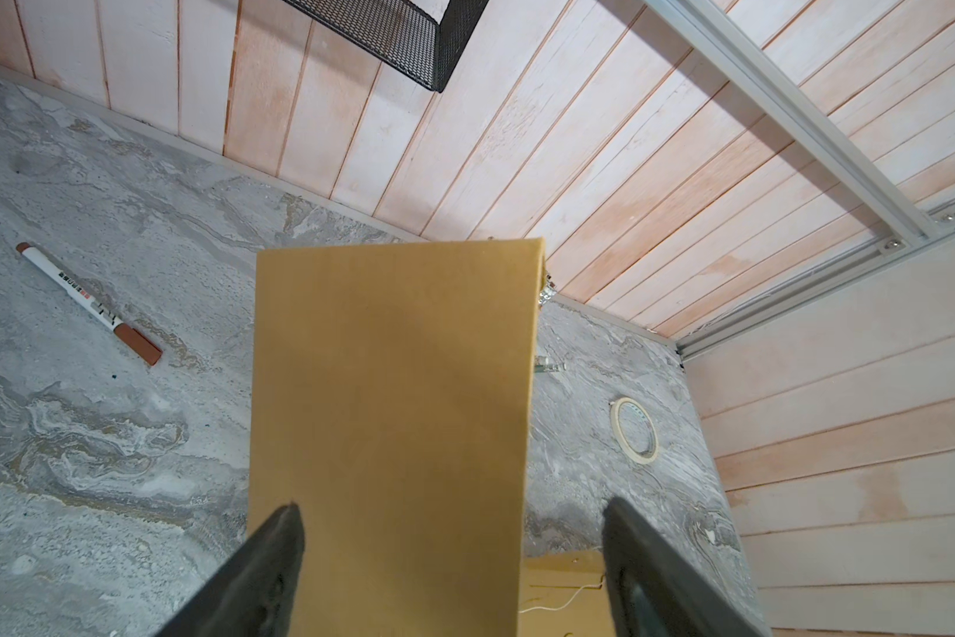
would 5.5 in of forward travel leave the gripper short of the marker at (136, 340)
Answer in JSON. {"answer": true}
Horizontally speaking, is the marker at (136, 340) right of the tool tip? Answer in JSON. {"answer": false}
